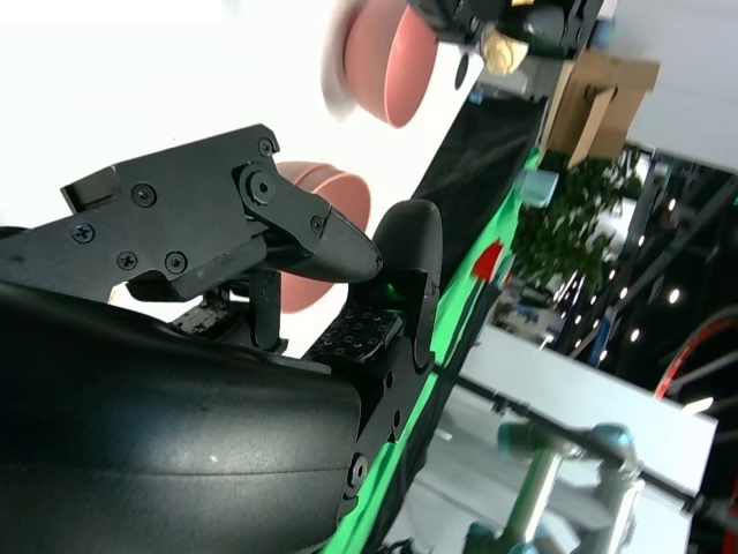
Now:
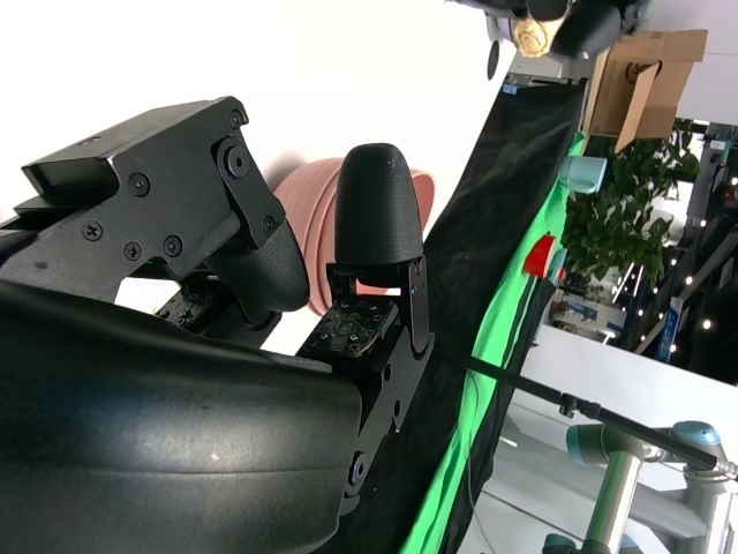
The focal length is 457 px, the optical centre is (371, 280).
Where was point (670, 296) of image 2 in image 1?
[606, 305]
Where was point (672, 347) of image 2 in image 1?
[603, 354]
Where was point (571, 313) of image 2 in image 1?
[515, 314]
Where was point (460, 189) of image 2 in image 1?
[420, 190]
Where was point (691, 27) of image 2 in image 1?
[646, 56]
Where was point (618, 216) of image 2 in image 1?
[566, 227]
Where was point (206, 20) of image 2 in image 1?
[189, 21]
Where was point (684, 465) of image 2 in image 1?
[600, 463]
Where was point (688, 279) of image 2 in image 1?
[624, 291]
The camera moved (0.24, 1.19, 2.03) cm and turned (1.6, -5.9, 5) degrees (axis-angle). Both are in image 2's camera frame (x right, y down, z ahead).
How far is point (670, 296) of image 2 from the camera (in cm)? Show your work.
Same point in image 1: (606, 305)
Lens distortion: small
With the camera's turn undone = (606, 305) rotated by (-1.6, 5.9, -5) degrees = (671, 296)
Shift in x = 671 - 670 = 1 px, too small to triangulate
Depth ≈ 523.5 cm
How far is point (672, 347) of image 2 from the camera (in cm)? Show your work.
Same point in image 1: (603, 354)
Lens distortion: small
With the camera's turn undone = (603, 354) rotated by (-1.6, 5.9, -5) degrees = (674, 348)
Shift in x = 674 - 672 = 2 px, too small to triangulate
Depth ≈ 521.0 cm
